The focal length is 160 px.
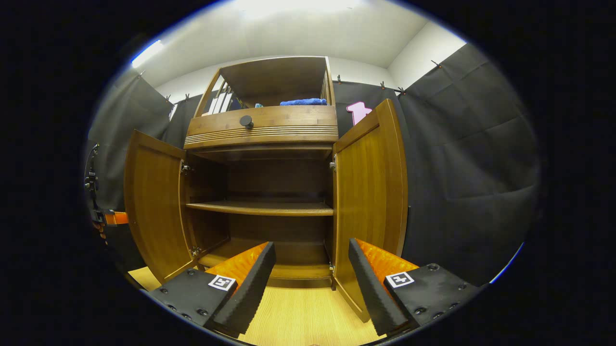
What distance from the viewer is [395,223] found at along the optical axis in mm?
181

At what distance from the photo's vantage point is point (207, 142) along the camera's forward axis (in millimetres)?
441

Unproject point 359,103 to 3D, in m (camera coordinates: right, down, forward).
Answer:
(0.381, -0.626, 1.005)

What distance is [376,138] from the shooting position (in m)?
0.236

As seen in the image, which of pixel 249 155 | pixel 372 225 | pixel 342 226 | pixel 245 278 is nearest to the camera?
pixel 245 278

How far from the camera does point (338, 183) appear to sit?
44.8cm

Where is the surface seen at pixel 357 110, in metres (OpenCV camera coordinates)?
(0.355, -0.551, 0.999)

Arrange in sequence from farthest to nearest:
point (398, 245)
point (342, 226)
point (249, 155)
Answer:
point (249, 155) > point (342, 226) > point (398, 245)

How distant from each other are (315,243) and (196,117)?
3.000ft

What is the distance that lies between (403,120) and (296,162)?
3.107 ft

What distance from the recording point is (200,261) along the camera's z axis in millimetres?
418

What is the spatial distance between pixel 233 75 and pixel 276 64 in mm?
275

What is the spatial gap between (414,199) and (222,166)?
126.5 centimetres

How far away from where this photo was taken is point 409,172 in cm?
94.4

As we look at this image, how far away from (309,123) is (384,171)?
33.2cm

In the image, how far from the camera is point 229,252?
0.578 metres

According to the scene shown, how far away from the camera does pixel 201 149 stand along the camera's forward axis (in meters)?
0.451

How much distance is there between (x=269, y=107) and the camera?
47.9cm

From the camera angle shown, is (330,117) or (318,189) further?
(318,189)

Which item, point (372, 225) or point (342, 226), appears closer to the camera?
point (372, 225)

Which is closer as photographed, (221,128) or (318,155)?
(221,128)

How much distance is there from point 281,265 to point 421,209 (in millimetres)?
962

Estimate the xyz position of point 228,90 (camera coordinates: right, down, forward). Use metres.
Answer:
(-0.529, -0.642, 0.766)
